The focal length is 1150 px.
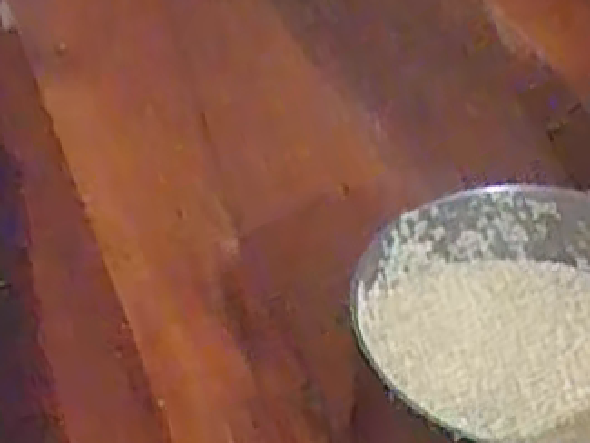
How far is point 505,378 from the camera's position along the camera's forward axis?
1.433 ft

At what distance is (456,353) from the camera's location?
44.7cm

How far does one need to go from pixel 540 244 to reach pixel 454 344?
2.72 inches

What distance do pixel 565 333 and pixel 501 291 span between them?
0.115 feet

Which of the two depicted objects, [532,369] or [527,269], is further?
[527,269]

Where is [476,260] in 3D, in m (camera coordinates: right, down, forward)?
(0.078, 0.017, 0.495)

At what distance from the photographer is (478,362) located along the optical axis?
44.4cm

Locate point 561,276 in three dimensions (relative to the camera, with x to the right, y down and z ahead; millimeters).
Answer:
(114, 24, 488)

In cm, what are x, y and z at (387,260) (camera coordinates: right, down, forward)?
(3.8, 1.6, 46.6)

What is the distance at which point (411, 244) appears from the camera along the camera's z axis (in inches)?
18.63

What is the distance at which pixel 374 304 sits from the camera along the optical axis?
0.466 meters

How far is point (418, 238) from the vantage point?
474 millimetres

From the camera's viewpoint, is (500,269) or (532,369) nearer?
(532,369)

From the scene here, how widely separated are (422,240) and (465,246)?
0.084ft

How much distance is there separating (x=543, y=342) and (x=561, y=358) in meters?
0.011

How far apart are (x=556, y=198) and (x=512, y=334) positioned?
6.3cm

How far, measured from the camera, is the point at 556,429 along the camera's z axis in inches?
16.44

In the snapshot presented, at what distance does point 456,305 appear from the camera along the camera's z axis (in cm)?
47.4

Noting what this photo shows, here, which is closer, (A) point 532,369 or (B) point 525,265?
(A) point 532,369

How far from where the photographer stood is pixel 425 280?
0.482 metres

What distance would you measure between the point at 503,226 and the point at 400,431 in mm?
112
